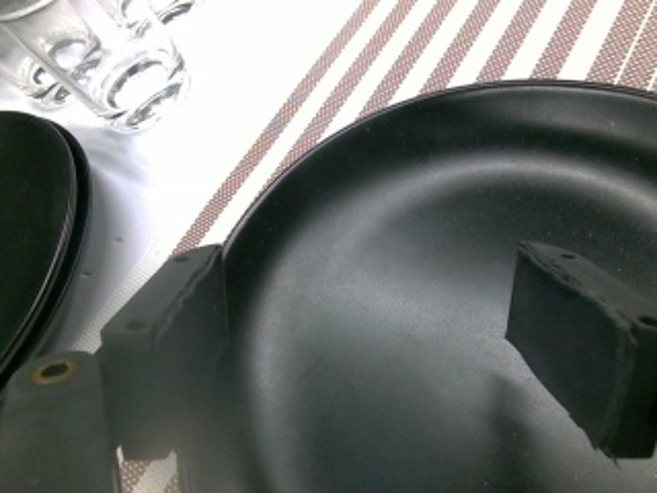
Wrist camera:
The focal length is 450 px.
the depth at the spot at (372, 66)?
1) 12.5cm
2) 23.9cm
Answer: 2
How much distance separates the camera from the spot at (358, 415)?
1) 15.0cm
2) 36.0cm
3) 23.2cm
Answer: 1
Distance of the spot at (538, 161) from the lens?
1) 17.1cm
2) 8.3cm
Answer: 1
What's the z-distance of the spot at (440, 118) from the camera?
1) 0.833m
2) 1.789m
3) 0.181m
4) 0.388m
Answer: 3
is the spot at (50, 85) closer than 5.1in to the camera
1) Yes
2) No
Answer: 2
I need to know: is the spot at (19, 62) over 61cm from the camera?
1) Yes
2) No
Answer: 2
